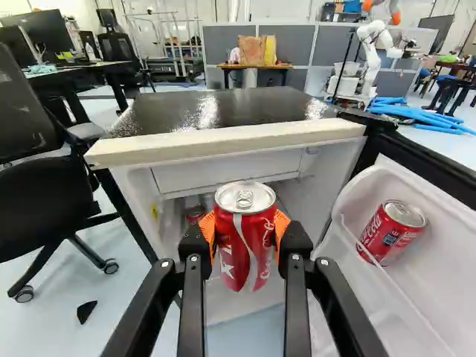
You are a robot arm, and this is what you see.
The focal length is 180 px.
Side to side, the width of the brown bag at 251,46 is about 30.4 centimeters.
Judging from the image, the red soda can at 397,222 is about 8.8 centimeters long.
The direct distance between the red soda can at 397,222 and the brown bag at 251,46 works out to 257.0 centimeters.
